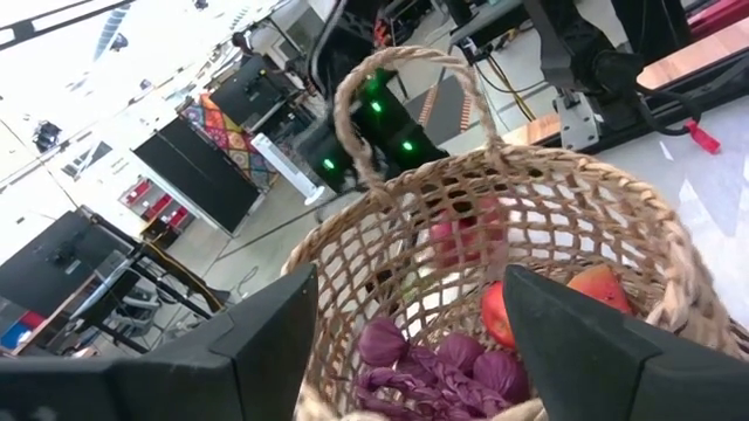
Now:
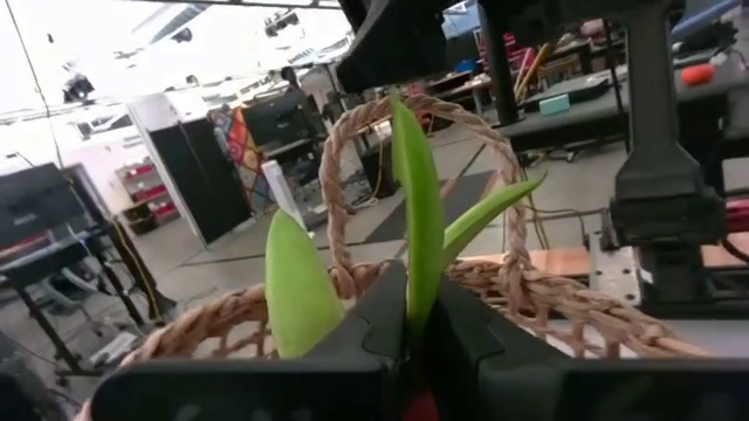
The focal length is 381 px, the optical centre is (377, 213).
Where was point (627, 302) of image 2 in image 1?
[590, 142]
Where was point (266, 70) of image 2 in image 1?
[212, 47]
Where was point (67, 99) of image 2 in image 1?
[42, 149]
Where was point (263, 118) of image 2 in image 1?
[233, 97]
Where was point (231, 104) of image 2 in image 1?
[192, 94]
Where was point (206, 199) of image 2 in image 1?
[212, 192]
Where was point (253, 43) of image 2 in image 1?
[189, 23]
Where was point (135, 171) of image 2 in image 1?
[134, 193]
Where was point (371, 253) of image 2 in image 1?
hidden
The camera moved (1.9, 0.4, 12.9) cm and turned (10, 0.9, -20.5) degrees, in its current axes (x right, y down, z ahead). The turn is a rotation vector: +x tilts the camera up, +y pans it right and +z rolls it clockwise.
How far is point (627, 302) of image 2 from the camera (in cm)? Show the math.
Same point in image 1: (590, 142)
Lens distortion: small
Without the rotation = (590, 142) rotated by (-10, -0.9, 20.5) degrees = (582, 285)
Shift in x = 582 − 627 = -45 px
Pixels from centre = 582 − 377 = 205 px
Depth = (focal length × move right − pixels from centre × move ahead) ÷ shift = (381 × 1.9 − 205 × 12.9) ÷ (-45) = (723.9 − 2644.5) ÷ (-45) = -1920.6 ÷ (-45) = 42.7 cm
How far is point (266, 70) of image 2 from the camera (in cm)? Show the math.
Same point in image 1: (212, 47)
Lens distortion: small
Without the rotation = (212, 47) rotated by (-10, -0.9, 20.5) degrees = (270, 75)
Shift in y = 75 − 70 = 5 px, too small to triangulate
Estimated depth ≈ 481.9 cm
